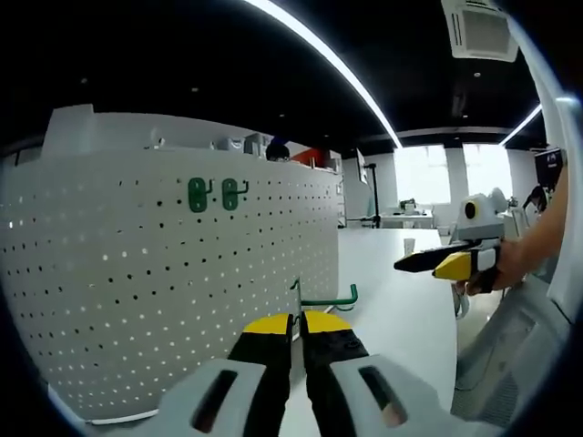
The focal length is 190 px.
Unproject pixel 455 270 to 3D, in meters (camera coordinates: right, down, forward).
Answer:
(0.147, 0.044, 0.125)

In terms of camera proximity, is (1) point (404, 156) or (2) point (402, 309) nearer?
(2) point (402, 309)

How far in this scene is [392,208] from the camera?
3658mm

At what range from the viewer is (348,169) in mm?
5213

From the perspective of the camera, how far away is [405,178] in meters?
4.803

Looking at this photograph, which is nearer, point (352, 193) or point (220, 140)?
point (220, 140)

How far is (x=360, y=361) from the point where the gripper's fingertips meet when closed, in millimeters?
77

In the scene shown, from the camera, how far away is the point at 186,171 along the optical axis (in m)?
0.208

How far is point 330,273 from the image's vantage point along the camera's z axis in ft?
1.606

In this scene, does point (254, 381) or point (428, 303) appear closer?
point (254, 381)

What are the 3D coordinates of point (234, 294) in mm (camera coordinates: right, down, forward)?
(-89, 108, 266)

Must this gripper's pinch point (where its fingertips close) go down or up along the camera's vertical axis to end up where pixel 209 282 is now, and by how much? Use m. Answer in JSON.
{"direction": "down", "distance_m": 0.031}

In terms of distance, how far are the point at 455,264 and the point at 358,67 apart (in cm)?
306.8

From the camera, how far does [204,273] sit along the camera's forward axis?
23.0cm

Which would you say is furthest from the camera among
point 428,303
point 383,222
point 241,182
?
point 383,222

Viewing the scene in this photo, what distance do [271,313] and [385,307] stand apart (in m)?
0.338

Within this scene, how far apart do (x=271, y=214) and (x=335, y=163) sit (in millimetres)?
4789

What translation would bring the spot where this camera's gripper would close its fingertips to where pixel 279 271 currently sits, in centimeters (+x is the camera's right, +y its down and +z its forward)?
(-2.4, 3.8, 21.6)

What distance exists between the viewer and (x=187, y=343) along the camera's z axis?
19.7 centimetres

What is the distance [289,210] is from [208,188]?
0.546 ft

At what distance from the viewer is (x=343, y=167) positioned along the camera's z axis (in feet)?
17.310

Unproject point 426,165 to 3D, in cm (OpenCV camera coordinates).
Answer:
(385.6, -166.5, 444.7)

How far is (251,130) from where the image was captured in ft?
10.556

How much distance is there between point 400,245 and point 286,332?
1261mm

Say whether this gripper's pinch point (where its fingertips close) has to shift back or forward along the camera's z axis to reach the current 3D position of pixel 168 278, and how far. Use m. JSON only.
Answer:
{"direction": "forward", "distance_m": 0.066}

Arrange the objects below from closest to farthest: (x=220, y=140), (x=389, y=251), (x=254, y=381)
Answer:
(x=254, y=381) → (x=389, y=251) → (x=220, y=140)

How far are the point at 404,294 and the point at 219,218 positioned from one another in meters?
0.568
